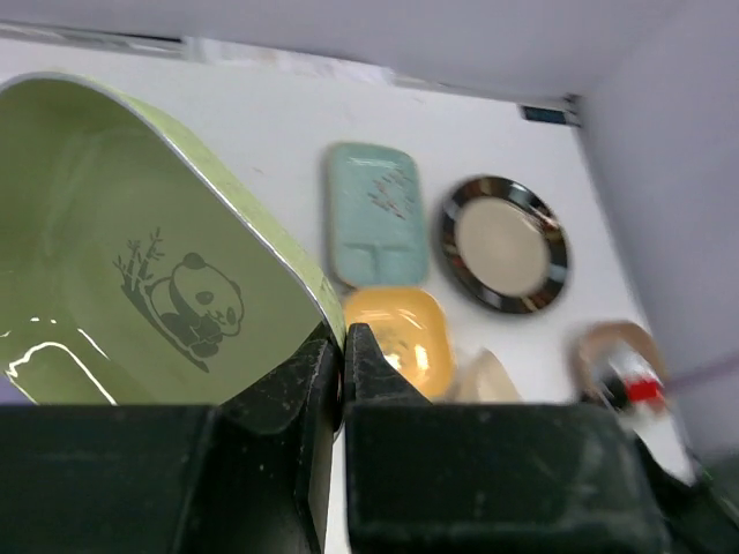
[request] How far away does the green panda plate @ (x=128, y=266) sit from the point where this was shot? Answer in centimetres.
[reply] about 17.7 cm
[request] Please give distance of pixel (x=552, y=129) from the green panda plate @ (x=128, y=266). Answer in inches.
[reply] about 32.2 in
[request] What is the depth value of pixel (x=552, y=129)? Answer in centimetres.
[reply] about 81.4 cm
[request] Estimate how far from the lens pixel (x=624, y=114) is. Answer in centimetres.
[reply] about 80.6 cm
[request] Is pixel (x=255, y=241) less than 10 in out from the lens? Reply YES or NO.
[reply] YES
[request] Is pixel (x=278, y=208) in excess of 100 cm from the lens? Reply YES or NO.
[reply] NO
